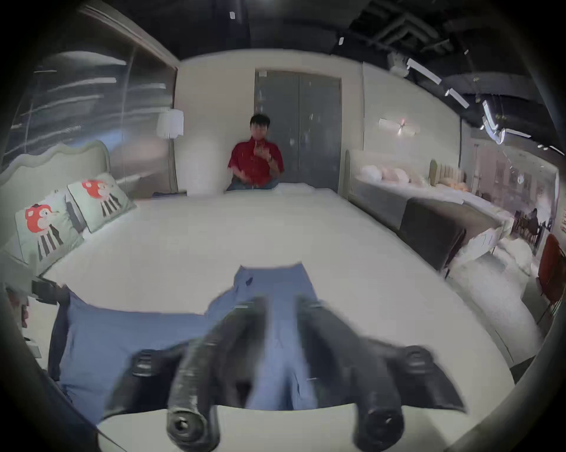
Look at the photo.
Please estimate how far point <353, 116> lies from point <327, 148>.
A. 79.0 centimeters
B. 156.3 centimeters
A. 79.0 centimeters

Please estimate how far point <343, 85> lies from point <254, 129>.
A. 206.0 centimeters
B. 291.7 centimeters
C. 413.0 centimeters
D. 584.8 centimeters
A. 206.0 centimeters

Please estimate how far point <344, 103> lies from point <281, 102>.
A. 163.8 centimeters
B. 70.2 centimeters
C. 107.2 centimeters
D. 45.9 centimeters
C. 107.2 centimeters

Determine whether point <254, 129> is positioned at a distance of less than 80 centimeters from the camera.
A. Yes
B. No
B. No

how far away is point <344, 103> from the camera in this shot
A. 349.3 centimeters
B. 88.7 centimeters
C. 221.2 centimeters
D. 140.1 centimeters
C. 221.2 centimeters

